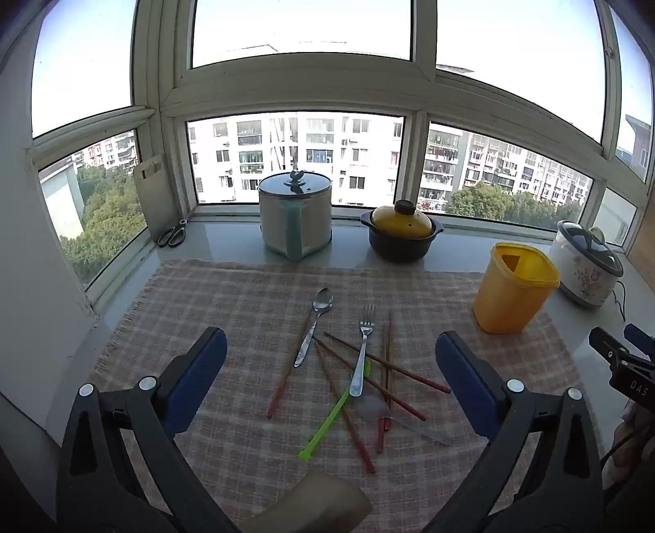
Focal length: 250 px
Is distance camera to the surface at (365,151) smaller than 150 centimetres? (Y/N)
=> Y
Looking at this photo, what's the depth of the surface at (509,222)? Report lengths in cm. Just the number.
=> 73.2
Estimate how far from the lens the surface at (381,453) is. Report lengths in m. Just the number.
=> 0.240
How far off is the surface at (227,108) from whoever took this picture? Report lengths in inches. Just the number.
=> 21.4
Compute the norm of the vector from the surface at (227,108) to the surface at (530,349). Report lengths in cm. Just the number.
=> 89.0
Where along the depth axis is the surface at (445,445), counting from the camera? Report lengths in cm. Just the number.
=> 23.9
